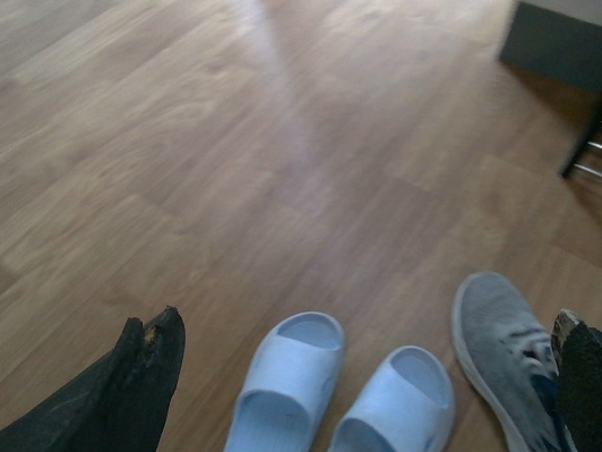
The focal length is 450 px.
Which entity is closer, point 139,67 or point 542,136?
point 542,136

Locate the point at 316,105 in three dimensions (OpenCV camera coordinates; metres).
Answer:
(0.027, -0.208, 0.783)

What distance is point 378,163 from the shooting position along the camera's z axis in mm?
693

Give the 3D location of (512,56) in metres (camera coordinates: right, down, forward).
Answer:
(0.383, -0.308, 0.798)

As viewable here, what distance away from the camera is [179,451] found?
0.482m

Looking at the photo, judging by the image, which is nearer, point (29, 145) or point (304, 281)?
point (304, 281)

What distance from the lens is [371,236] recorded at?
24.43 inches

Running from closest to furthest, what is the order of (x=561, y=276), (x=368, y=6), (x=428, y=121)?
(x=561, y=276) → (x=428, y=121) → (x=368, y=6)

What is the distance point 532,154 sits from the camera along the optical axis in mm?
673

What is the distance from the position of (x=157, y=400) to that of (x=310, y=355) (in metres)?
0.402

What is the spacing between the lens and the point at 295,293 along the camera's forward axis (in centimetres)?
57.9

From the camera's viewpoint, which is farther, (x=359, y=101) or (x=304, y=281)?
(x=359, y=101)

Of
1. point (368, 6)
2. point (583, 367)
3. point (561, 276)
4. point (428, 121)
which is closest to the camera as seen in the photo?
point (583, 367)

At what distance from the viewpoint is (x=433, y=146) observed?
0.702 m

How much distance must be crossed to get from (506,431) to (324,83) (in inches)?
24.37

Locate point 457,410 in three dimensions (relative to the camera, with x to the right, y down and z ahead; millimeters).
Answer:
(169, 199, 477)

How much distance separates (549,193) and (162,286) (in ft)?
1.822

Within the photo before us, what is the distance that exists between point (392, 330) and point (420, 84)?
465 mm

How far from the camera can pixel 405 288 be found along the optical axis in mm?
568

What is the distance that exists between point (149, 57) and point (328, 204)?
1.746 feet

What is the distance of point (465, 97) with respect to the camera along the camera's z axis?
0.760 m

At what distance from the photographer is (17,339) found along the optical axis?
1.918ft

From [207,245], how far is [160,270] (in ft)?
0.232
